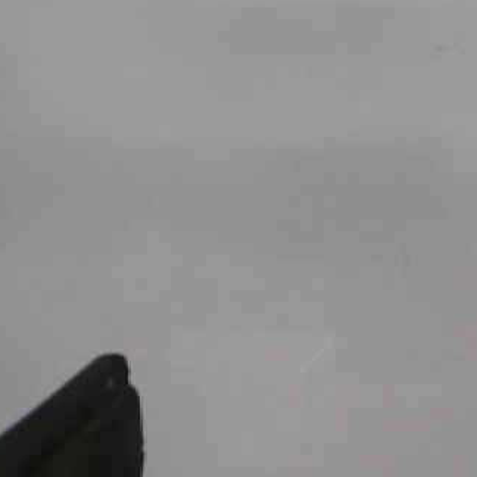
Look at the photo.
How far is the whiteboard seen at (239, 153) displaced sideways from the gripper fingers? -> left by 0.048 meters
Robot, how far forward along the tool axis is the whiteboard seen at (239, 153) from your fingertips? -> 0.231 meters
